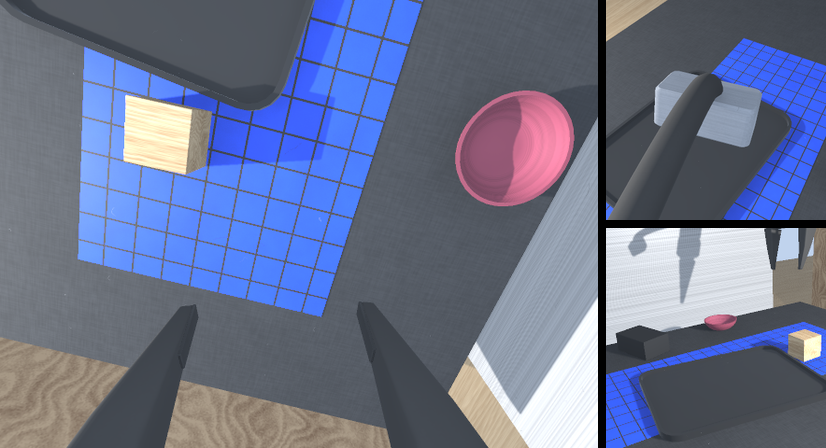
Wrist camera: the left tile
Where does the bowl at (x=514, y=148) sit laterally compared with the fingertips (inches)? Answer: 7.6 inches right
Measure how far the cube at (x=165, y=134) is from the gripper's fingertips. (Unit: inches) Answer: 6.2 inches
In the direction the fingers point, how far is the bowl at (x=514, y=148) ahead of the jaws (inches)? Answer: 5.8 inches
